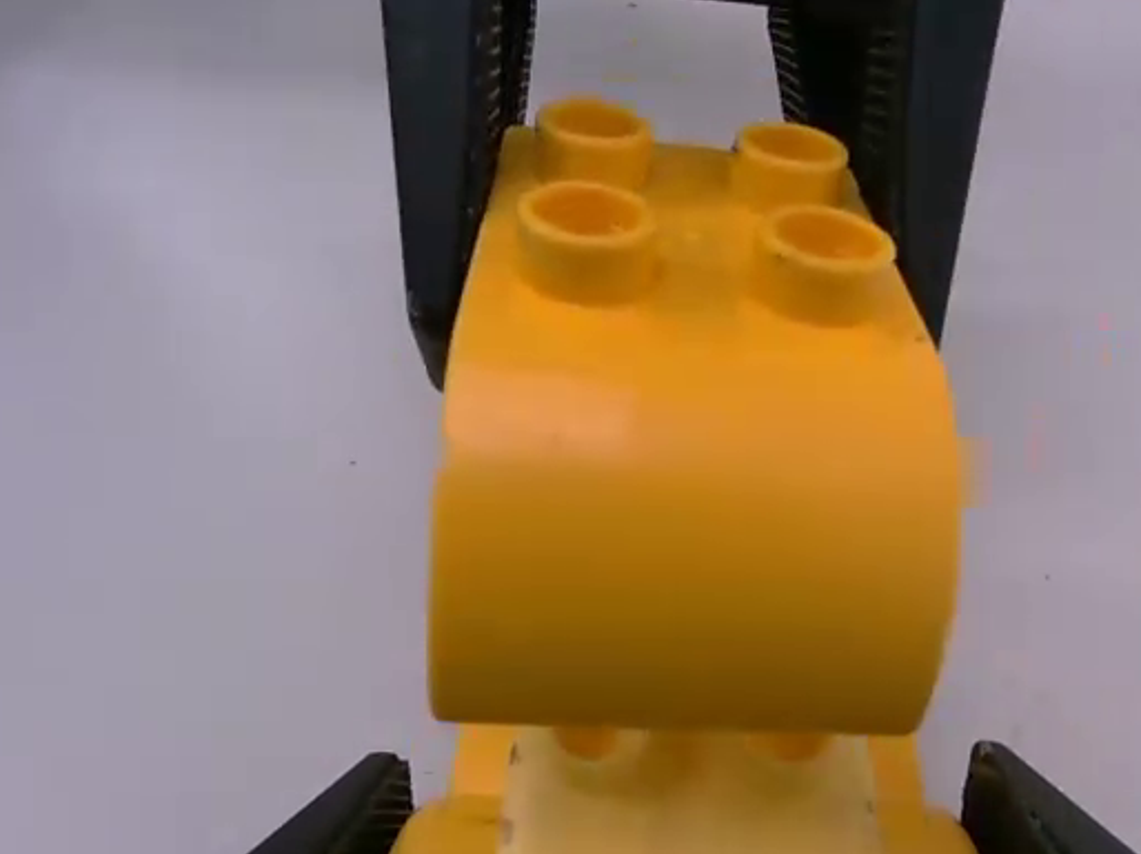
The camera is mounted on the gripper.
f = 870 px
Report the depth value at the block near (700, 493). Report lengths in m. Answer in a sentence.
Relative to the camera, the block near (700, 493) sits at a depth of 0.052 m.
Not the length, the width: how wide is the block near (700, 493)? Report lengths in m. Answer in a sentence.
Measured across, the block near (700, 493) comes to 0.031 m.
